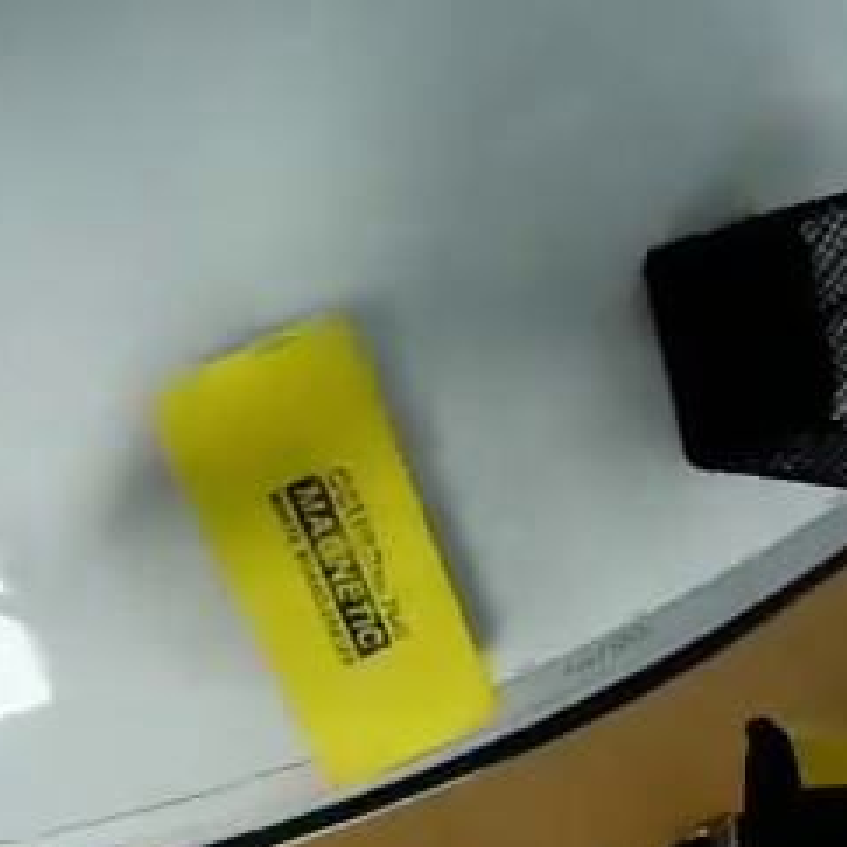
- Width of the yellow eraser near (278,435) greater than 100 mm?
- No
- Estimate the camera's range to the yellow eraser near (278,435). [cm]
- 16.4 cm, roughly.
